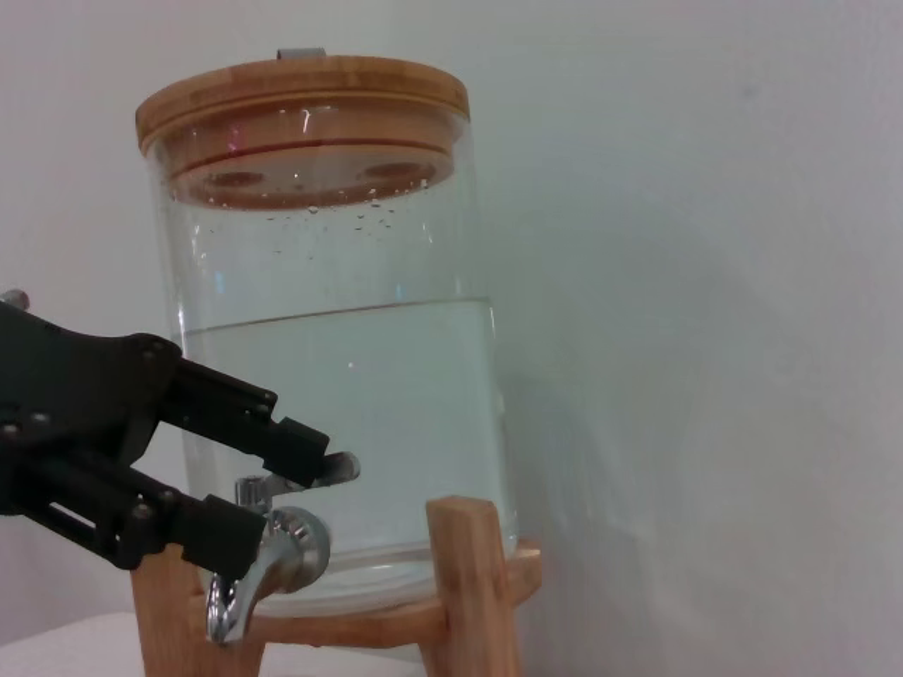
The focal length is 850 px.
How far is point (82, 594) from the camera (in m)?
0.856
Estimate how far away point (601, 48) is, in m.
0.460
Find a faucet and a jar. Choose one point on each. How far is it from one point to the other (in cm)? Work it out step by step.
Faucet: pixel (292, 556), depth ~ 33.2 cm
Jar: pixel (320, 247), depth ~ 35.6 cm
Difference in the image plane ~ 12.3 cm
Depth difference = 35.6 - 33.2 = 2.4 cm
Distance = sqrt(difference in the image plane**2 + depth difference**2) = sqrt(12.3**2 + 2.4**2) = 12.5 cm
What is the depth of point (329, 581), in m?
0.353
